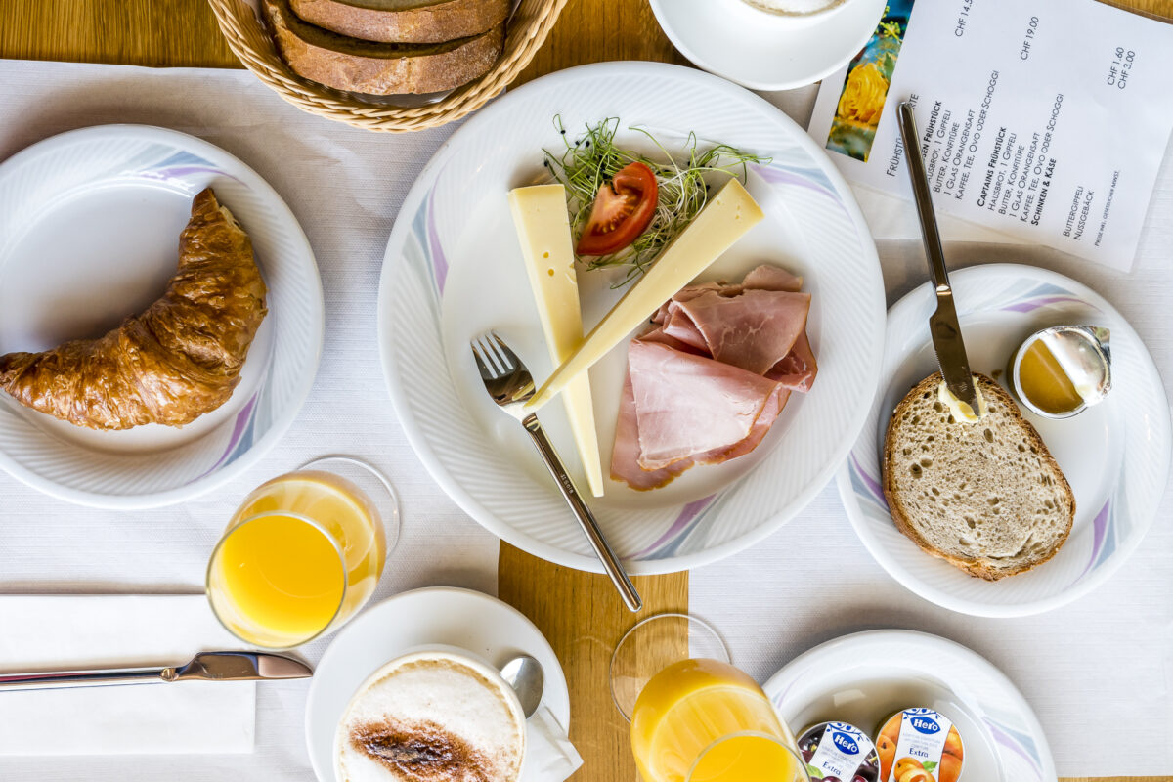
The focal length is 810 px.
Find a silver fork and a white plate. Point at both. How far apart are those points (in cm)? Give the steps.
Silver fork: at (512, 402), depth ~ 45.2 cm
White plate: at (492, 291), depth ~ 46.4 cm
Difference across the image ~ 6.5 cm
Depth difference = 46.4 - 45.2 = 1.2 cm
Distance = sqrt(difference across the image**2 + depth difference**2) = sqrt(6.5**2 + 1.2**2) = 6.6 cm
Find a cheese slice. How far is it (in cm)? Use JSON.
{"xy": [558, 306], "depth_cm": 44.2}
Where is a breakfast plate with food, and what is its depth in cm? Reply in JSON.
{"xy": [632, 312], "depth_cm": 43.9}
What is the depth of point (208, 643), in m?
0.467
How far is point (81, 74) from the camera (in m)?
0.444
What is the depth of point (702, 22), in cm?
43.4
